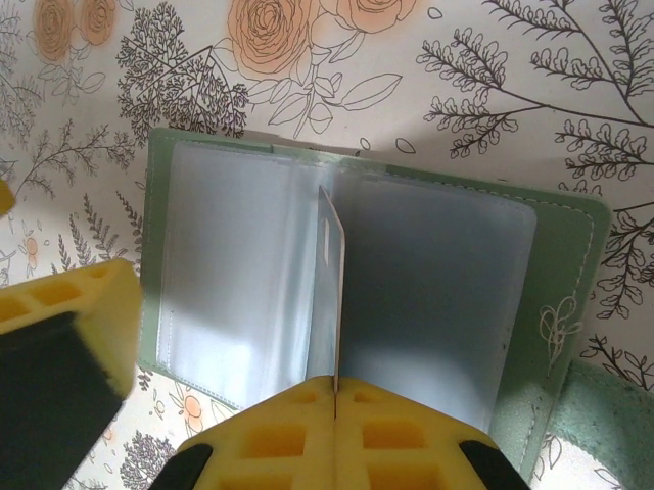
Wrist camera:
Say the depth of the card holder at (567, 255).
9.8 centimetres
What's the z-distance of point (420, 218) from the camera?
11.4 centimetres
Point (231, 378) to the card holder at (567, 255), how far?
12.8 centimetres
